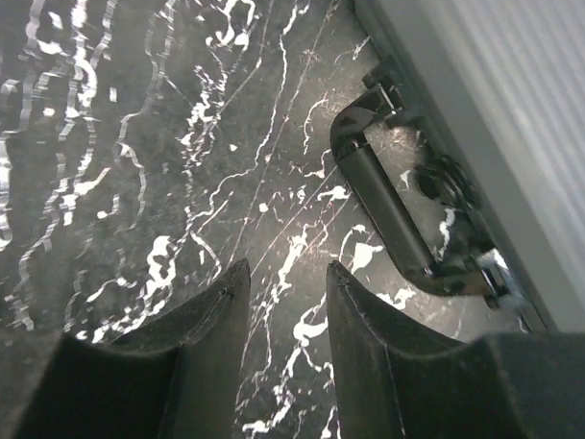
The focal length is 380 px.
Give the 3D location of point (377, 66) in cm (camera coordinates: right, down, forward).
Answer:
(4.6, -8.2, 20.3)

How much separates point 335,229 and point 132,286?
0.18 metres

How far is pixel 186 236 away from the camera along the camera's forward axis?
0.971 ft

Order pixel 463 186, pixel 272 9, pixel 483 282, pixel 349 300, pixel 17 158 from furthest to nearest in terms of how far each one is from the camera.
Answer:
pixel 17 158
pixel 272 9
pixel 483 282
pixel 463 186
pixel 349 300

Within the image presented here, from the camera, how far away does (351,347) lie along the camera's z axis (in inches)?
3.49

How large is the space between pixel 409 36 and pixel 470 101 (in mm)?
37

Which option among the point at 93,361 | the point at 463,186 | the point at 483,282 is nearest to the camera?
the point at 93,361

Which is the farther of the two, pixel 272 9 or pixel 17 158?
pixel 17 158

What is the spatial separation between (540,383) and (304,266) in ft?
0.83

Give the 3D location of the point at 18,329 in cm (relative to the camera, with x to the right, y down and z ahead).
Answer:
(-25.5, 10.2, 34.5)

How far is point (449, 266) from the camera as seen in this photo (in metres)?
0.24

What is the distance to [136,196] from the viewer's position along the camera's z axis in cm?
29.7

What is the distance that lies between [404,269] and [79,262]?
10.47 inches

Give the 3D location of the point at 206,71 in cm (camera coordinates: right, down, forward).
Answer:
(-6.2, -10.6, 26.8)

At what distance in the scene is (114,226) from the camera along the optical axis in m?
0.30

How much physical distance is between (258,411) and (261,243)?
14.7 centimetres

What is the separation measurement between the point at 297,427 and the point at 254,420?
0.04m

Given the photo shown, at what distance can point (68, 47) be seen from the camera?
0.28 m

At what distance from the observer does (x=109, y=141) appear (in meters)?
0.29

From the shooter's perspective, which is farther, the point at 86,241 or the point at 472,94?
the point at 86,241

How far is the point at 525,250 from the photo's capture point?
166mm

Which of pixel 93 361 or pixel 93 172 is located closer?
pixel 93 361

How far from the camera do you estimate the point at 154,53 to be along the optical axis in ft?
0.89
